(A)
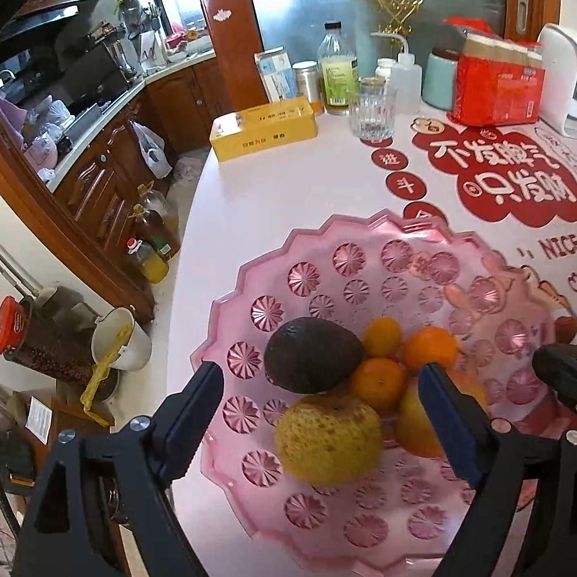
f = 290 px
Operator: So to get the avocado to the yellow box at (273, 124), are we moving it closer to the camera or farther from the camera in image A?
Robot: farther
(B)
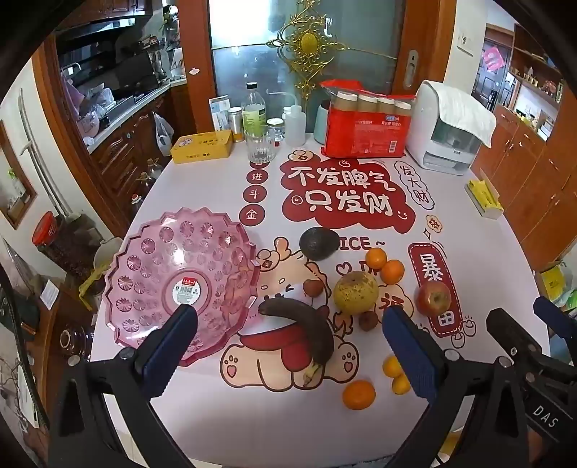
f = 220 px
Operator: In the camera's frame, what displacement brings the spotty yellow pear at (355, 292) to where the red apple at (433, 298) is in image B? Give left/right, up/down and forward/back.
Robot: right: 14.1 centimetres, down: 1.9 centimetres, back: 0.2 centimetres
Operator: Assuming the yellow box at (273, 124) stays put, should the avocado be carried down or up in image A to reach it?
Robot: up
